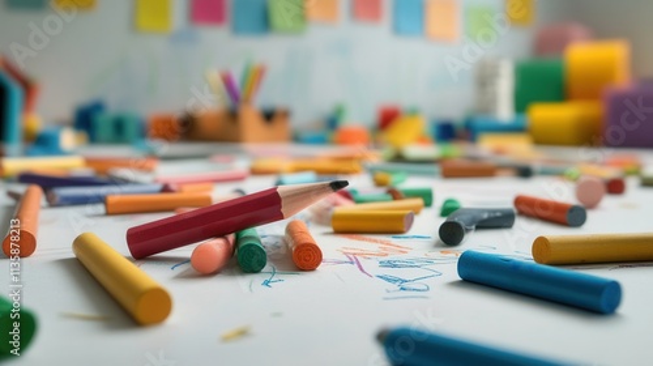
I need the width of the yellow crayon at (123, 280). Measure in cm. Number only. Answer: 1.4
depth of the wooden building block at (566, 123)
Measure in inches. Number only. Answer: 52.7
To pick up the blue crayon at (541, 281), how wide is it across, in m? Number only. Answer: 0.013
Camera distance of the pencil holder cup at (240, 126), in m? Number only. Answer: 1.269
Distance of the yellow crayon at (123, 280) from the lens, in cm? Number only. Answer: 41.1
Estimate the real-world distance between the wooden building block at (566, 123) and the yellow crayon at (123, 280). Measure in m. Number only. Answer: 1.009
